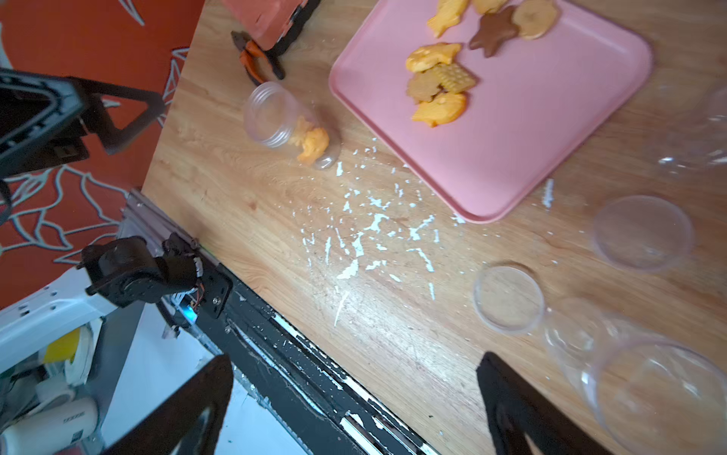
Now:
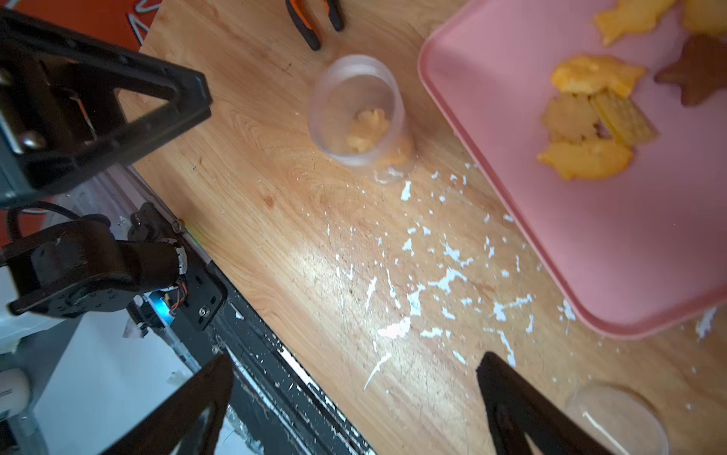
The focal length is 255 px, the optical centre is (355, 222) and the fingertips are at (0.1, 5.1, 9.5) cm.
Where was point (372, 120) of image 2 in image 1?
[297, 124]
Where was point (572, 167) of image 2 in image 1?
[431, 117]
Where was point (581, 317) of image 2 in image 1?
[467, 219]
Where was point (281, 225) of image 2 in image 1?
[263, 220]
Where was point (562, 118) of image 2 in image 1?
[418, 89]
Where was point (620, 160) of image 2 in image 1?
[456, 103]
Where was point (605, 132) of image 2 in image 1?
[446, 89]
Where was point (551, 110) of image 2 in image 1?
[411, 86]
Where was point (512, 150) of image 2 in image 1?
[397, 119]
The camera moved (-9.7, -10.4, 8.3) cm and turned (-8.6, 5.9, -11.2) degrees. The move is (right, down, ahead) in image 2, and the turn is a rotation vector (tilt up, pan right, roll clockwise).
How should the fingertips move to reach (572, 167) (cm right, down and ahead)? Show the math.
In image 1: (431, 117)
Lens distortion: small
Without the rotation = (431, 117) rotated by (8.6, -5.9, 11.2) degrees = (431, 89)
Disparity in x = 431 - 572 = -141 px
Pixels from centre = 431 - 355 = 76 px
Depth = (focal length * move right - pixels from centre * move ahead) / disparity = (255 * (-9.7) - 76 * 8.3) / (-141) = (-2473.5 - 630.8) / (-141) = -3104.3 / (-141) = 22.0 cm
Right of the camera ~ 18.8 cm
Down from the camera ~ -4.4 cm
Offset = (right, down, depth) - fingertips = (18.8, -4.4, 22.0) - (0.1, 5.1, 9.5) = (18.7, -9.5, 12.5) cm
Would the fingertips close on that exact spot? no
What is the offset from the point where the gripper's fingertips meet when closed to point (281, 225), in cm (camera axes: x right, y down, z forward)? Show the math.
In image 1: (263, 220)
Lens distortion: small
Without the rotation = (263, 220) rotated by (8.6, -5.9, 11.2) degrees = (236, 159)
Disparity in y = 159 - 225 = -66 px
Pixels from centre = 159 - 222 = -63 px
Depth = (focal length * move down - pixels from centre * move ahead) / disparity = (255 * (-10.4) - (-63) * 8.3) / (-66) = (-2652 - (-522.9)) / (-66) = -2129.1 / (-66) = 32.3 cm
Right of the camera = (x - centre x) * depth / focal length = (281 - 355) * 32.3 / 255 = -9.4 cm
Down from the camera = (y - centre y) * depth / focal length = (225 - 222) * 32.3 / 255 = 0.4 cm
Offset = (right, down, depth) - fingertips = (-9.4, 0.4, 32.3) - (0.1, 5.1, 9.5) = (-9.5, -4.7, 22.8) cm
Would the fingertips close on that exact spot? no
